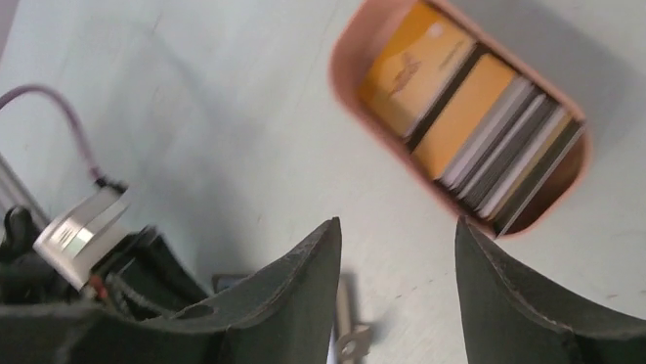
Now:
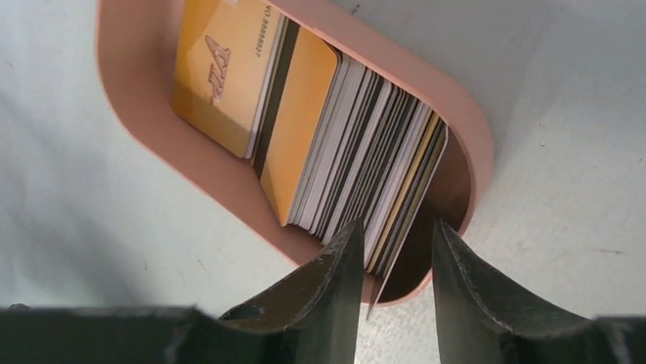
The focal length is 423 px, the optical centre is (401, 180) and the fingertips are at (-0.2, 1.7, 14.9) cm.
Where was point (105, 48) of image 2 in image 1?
[340, 47]
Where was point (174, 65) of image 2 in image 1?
[369, 67]
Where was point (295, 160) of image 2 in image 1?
[456, 138]
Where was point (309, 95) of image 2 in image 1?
[480, 99]
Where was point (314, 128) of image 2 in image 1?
[479, 119]
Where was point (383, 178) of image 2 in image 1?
[518, 156]
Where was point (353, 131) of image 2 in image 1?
[506, 124]
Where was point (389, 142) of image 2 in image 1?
[529, 133]
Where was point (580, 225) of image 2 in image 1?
[633, 214]
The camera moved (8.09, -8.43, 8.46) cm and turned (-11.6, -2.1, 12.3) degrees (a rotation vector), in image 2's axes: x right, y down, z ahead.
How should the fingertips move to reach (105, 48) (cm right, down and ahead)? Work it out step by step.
Same point in image 1: (340, 47)
Lens distortion: small
Without the rotation = (340, 47) rotated by (11.6, 2.1, -12.3) degrees = (312, -37)
Shift in x = 312 - 105 = 207 px
Pixels from centre = 312 - 401 = -89 px
Depth = (focal length × move right - pixels from centre × move ahead) / shift = (423 × 8.09 - (-89) × 8.46) / 207 = (3422.07 - (-752.94)) / 207 = 4175.01 / 207 = 20.2 cm
Right of the camera ≈ -14.4 cm
Down from the camera ≈ -6.3 cm
Offset = (right, down, depth) - fingertips = (-14.4, -6.3, 20.2) - (-0.2, 1.7, 14.9) = (-14.2, -8.0, 5.3) cm
If I closed now, would that point be between the fingertips? no
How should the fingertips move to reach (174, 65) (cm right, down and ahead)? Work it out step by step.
Same point in image 1: (369, 67)
Lens distortion: small
Without the rotation = (369, 67) rotated by (11.6, 2.1, -12.3) degrees = (348, -21)
Shift in x = 348 - 174 = 174 px
Pixels from centre = 348 - 401 = -53 px
Depth = (focal length × move right - pixels from centre × move ahead) / shift = (423 × 8.09 - (-53) × 8.46) / 174 = (3422.07 - (-448.38)) / 174 = 3870.45 / 174 = 22.2 cm
Right of the camera = (x - centre x) × depth / focal length = (174 - 401) × 22.2 / 423 = -11.9 cm
Down from the camera = (y - centre y) × depth / focal length = (65 - 180) × 22.2 / 423 = -6.0 cm
Offset = (right, down, depth) - fingertips = (-11.9, -6.0, 22.2) - (-0.2, 1.7, 14.9) = (-11.7, -7.7, 7.3) cm
If I closed now, would that point be between the fingertips? no
